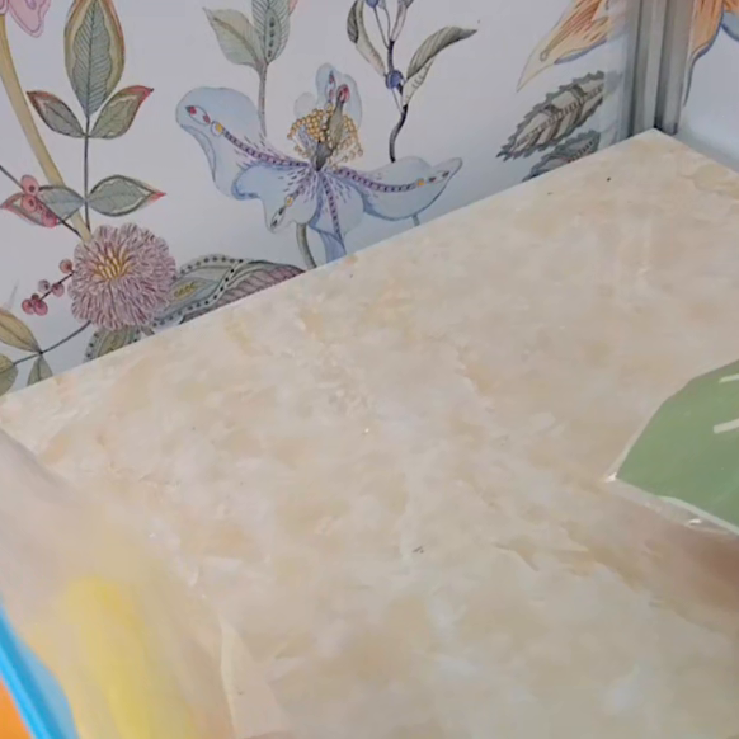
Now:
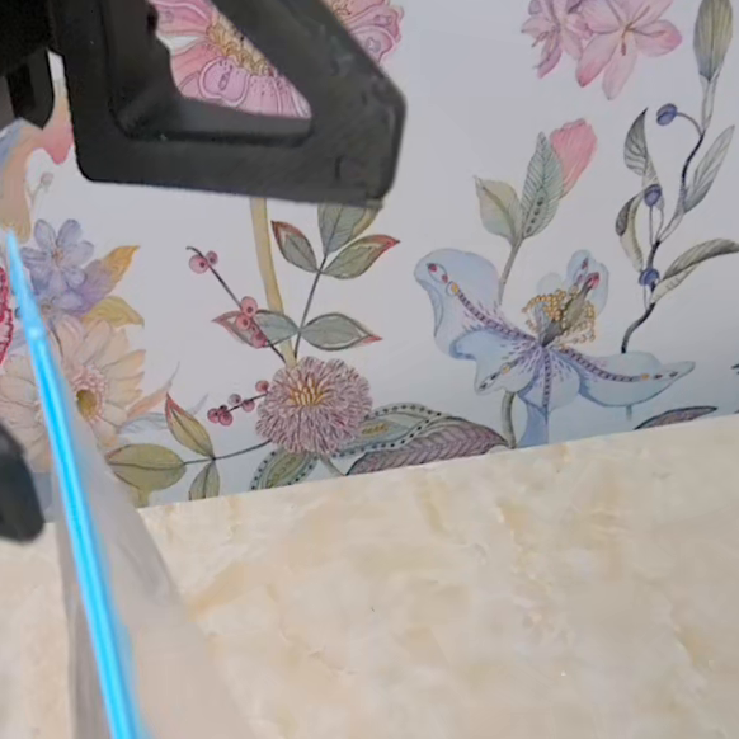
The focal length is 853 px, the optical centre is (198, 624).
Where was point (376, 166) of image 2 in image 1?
moved
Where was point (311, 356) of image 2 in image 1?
[104, 225]
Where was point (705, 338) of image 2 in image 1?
[463, 131]
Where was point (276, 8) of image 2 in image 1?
moved
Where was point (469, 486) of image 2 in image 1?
[272, 309]
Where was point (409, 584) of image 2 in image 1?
[225, 400]
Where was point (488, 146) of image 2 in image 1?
out of view
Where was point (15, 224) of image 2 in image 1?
out of view
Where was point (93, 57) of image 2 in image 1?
moved
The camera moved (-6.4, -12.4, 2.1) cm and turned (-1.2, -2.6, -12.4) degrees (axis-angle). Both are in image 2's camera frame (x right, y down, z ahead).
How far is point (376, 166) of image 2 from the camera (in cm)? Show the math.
In image 1: it moved, so can't triangulate
Depth by eye ≈ 12.9 cm
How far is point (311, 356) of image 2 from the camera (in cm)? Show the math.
In image 1: (104, 225)
Lens distortion: small, but non-square pixels can throw off triangulation
Depth by eye ≈ 64.6 cm
